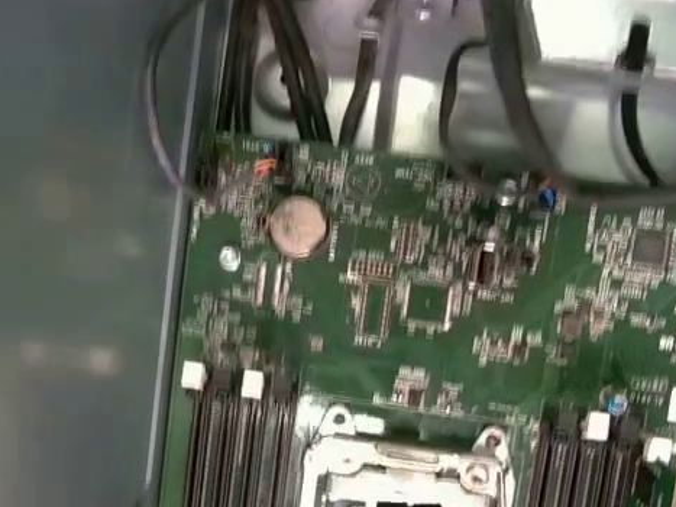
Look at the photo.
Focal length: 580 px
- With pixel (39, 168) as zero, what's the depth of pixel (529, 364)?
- 7 cm
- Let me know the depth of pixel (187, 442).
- 21 cm
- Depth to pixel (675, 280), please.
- 19 cm
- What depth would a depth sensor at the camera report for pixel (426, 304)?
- 20 cm
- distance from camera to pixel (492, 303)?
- 20 cm
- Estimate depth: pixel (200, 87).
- 21 cm
